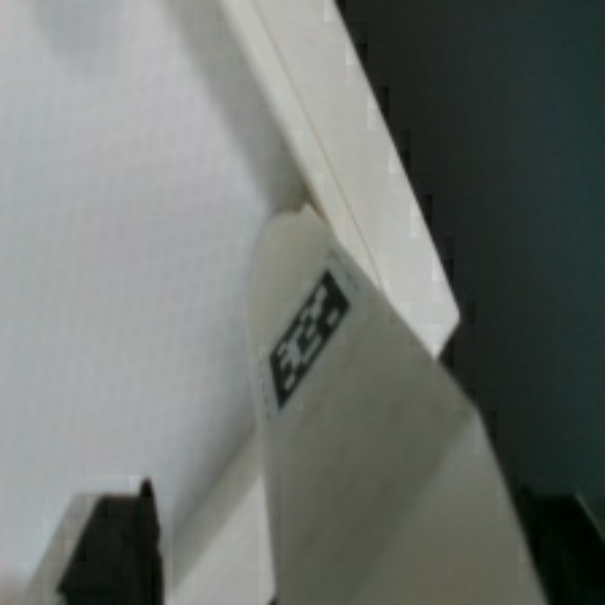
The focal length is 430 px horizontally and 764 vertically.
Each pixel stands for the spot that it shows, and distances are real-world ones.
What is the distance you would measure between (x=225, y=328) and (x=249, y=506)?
0.042 metres

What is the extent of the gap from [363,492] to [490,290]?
6.47 inches

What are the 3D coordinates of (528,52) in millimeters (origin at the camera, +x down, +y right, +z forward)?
(-61, 99, 191)

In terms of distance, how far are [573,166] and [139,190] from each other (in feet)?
0.642

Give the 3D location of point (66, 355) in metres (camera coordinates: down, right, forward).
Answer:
(0.013, -0.094, 0.167)

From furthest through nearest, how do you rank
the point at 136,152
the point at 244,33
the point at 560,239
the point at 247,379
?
the point at 560,239 > the point at 247,379 > the point at 136,152 > the point at 244,33

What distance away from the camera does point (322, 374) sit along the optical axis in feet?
0.283

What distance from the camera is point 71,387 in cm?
16.9

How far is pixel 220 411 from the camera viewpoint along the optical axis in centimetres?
18.2

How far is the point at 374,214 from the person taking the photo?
157 millimetres

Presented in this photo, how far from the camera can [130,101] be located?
158 millimetres

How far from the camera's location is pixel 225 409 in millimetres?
182

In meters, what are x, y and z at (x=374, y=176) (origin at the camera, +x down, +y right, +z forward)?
(-0.025, 0.024, 0.155)

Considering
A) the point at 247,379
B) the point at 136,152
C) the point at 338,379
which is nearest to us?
the point at 338,379

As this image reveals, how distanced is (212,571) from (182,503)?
0.090ft

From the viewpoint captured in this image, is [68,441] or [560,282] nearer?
[68,441]

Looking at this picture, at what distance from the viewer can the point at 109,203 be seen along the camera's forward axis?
16.2cm

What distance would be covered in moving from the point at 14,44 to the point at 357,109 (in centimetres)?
12.0

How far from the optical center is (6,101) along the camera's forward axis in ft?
0.493

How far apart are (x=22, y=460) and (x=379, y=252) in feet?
0.482

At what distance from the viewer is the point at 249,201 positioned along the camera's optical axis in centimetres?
17.2

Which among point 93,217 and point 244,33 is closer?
point 244,33

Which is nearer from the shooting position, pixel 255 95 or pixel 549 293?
pixel 255 95
